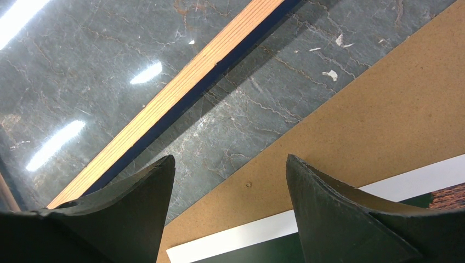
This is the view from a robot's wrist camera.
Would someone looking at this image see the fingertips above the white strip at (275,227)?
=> Yes.
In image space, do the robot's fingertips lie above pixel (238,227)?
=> Yes.
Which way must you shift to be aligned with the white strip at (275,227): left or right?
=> Right, judging by the image.
